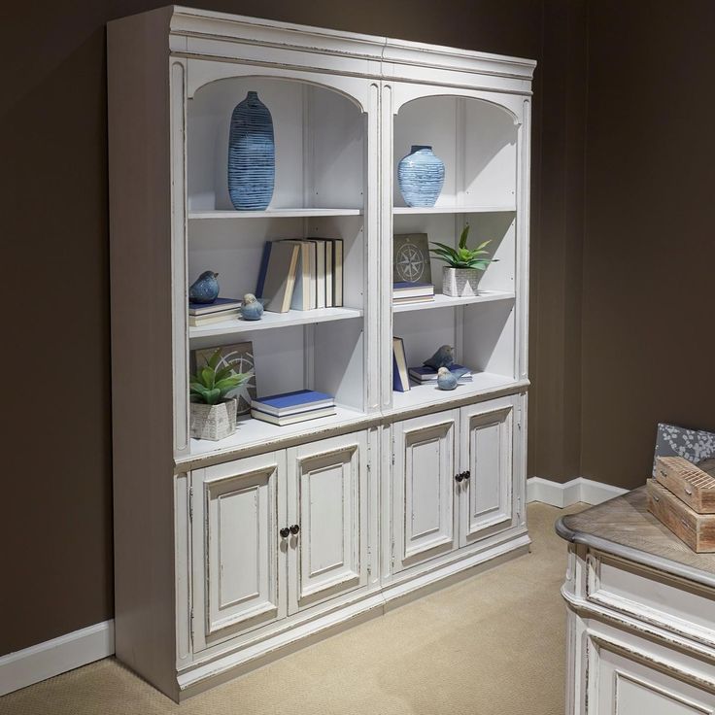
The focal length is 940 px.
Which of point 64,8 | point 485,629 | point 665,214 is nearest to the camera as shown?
point 64,8

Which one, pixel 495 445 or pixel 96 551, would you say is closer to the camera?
pixel 96 551

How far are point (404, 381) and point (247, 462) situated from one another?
905 millimetres

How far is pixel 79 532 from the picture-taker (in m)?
2.97

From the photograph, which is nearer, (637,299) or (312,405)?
(312,405)

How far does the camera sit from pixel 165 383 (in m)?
2.71

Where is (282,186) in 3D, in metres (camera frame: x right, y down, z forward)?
(-0.26, -0.60, 3.30)

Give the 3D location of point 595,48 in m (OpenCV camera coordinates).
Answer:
(1.07, -1.39, 4.25)

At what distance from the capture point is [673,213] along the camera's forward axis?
4.04 m

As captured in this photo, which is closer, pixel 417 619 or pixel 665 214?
pixel 417 619

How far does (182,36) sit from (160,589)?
160 cm

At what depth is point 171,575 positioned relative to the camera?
2787 mm

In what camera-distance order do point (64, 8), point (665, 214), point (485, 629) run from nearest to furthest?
point (64, 8)
point (485, 629)
point (665, 214)

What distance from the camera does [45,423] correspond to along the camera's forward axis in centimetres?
284

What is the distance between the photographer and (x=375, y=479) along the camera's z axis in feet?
10.9

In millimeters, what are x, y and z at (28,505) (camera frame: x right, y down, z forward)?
(-987, 445, 2836)

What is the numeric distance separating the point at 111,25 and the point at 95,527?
1.54 metres

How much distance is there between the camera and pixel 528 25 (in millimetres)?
4215

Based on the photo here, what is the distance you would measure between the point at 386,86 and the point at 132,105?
878mm

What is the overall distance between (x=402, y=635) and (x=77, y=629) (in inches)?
42.1

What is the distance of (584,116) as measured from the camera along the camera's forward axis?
430cm

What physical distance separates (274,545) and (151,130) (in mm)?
1326

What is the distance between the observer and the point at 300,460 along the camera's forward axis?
3.05 m
